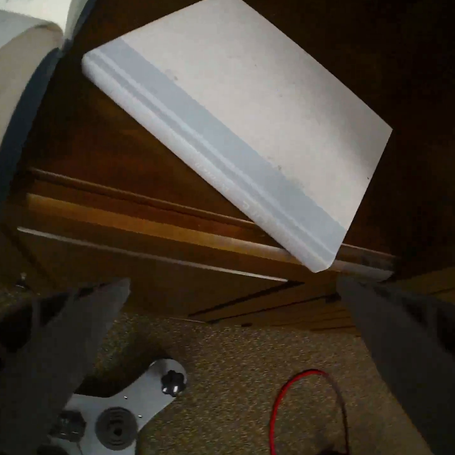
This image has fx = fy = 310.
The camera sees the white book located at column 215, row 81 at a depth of 0.251 meters.
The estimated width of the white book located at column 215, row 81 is 0.235 meters.
